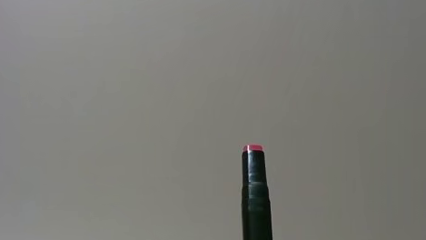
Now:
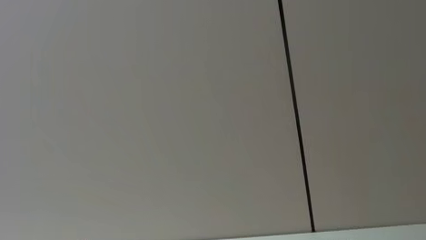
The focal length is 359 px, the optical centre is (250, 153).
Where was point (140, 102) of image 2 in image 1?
[285, 156]
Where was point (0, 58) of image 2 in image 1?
[155, 79]
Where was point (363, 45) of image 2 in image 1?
out of view
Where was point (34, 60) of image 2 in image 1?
[188, 87]
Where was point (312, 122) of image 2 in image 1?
out of view
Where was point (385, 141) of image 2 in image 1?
out of view
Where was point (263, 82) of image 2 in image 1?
out of view
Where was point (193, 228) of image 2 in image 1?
out of view
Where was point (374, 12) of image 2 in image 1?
out of view
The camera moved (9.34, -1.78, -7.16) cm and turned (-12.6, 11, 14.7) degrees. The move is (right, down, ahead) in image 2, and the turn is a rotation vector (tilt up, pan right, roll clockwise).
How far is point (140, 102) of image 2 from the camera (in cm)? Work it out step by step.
In image 1: (285, 156)
Lens distortion: small
Corrected for the turn = (285, 156) rotated by (12.6, -11, -14.7) degrees = (206, 76)
Parallax in x = 206 - 140 = 66 px
Pixels from centre = 206 - 250 = -44 px
Depth = (focal length × move right - pixels from centre × move ahead) / parallax = (359 × 9.34 - (-44) × (-7.16)) / 66 = (3353.06 - 315.04) / 66 = 3038.02 / 66 = 46.0 cm
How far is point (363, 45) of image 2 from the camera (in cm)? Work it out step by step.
In image 1: out of view, so can't triangulate
Depth by eye ≈ 39.4 cm
